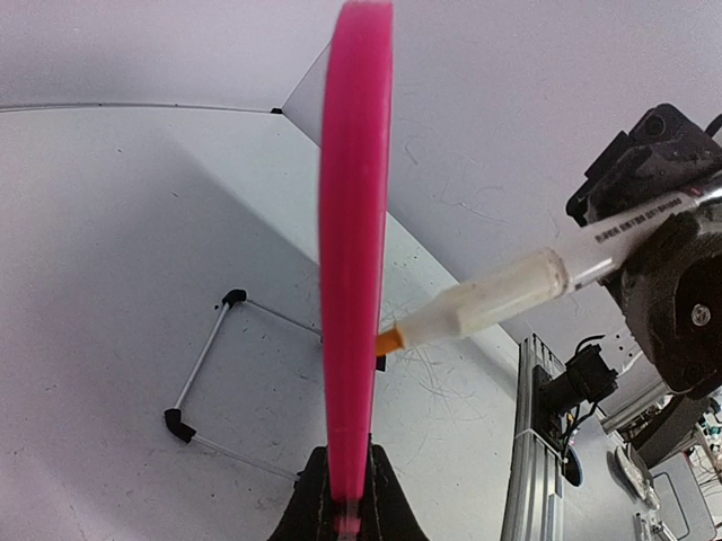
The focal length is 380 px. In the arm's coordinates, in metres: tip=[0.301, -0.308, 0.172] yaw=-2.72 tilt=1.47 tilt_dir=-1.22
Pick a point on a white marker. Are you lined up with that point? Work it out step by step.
White marker: at (508, 293)
Going straight down, the gripper lands at: (352, 457)
Gap right in the image ≈ -0.015 m (measured parallel to the ground, though from here the point appears right of the landing spot)
Gap up in the image ≈ -0.006 m (measured parallel to the ground, though from here the point appears above the landing spot)
Image right, in the arm's axes = (cos(yaw), sin(yaw)) = (cos(-2.72), sin(-2.72)) = (-0.912, -0.409)
Image up, in the arm's axes = (-sin(yaw), cos(yaw)) = (0.409, -0.912)
Move = gap right × image right + gap up × image up = -0.015 × (-0.912, -0.409) + (-0.006) × (0.409, -0.912) = (0.011, 0.012) m
Target = tip + move = (0.301, -0.308) + (0.011, 0.012) = (0.312, -0.296) m
Length of the move = √(0.011² + 0.012²) = 0.016 m
Lined up (within 0.02 m)? 0.016 < 0.02, so yes
